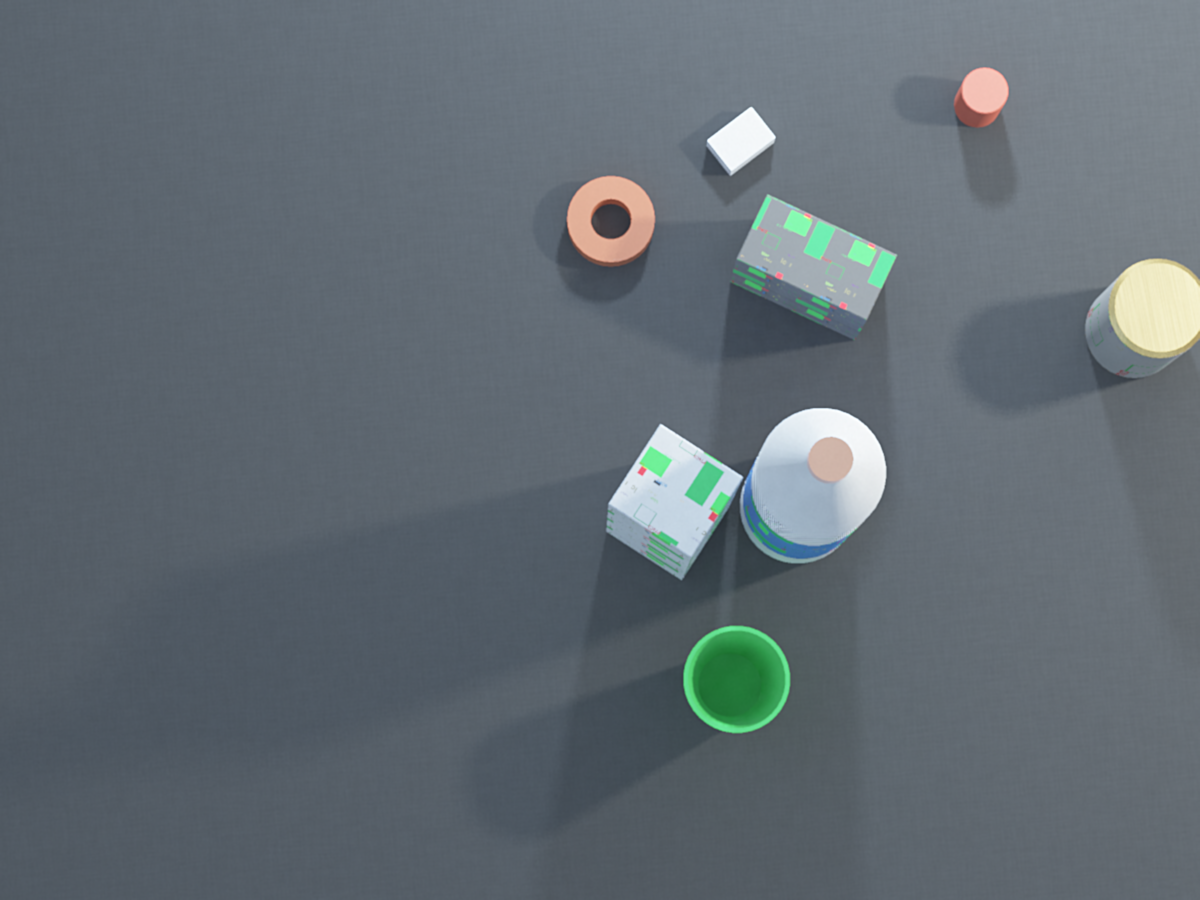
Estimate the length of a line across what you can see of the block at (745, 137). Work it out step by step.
Actual size: about 4.4 cm
Opposite edges: (718, 158), (763, 124)
Apparent size = sqrt((763 - 718)^2 + (158 - 124)^2) = 56 px
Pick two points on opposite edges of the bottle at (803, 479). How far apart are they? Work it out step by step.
Actual size: about 8.6 cm
Opposite edges: (765, 442), (855, 528)
Apparent size = sqrt((855 - 765)^2 + (528 - 442)^2) = 124 px
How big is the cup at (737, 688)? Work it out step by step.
Actual size: about 7.8 cm
Opposite edges: (737, 626), (737, 731)
Apparent size = 731 - 626 = 105 px
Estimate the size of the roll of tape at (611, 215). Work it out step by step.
Actual size: about 6.9 cm
Opposite edges: (611, 176), (611, 265)
Apparent size = 265 - 176 = 89 px
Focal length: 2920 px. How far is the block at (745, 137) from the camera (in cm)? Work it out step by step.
Distance = focal length * actual size / apparent size = 2920 * 4.4 / 56 = 229.4 cm
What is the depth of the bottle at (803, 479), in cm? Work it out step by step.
Distance = focal length * actual size / apparent size = 2920 * 8.6 / 124 = 202.5 cm
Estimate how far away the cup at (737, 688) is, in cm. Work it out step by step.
Distance = focal length * actual size / apparent size = 2920 * 7.8 / 105 = 216.9 cm
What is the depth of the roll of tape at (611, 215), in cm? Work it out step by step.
Distance = focal length * actual size / apparent size = 2920 * 6.9 / 89 = 226.4 cm
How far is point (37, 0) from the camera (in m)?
2.285
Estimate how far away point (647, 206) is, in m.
2.249
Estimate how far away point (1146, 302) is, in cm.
214.9
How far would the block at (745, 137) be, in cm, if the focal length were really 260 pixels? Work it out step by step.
Distance = focal length * actual size / apparent size = 260 * 4.4 / 56 = 20.4 cm
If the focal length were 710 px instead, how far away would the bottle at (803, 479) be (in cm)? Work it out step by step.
Distance = focal length * actual size / apparent size = 710 * 8.6 / 124 = 49.2 cm
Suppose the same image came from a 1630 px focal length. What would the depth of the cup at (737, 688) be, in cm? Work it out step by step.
Distance = focal length * actual size / apparent size = 1630 * 7.8 / 105 = 121.1 cm
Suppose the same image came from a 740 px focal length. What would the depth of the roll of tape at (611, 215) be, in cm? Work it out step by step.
Distance = focal length * actual size / apparent size = 740 * 6.9 / 89 = 57.4 cm
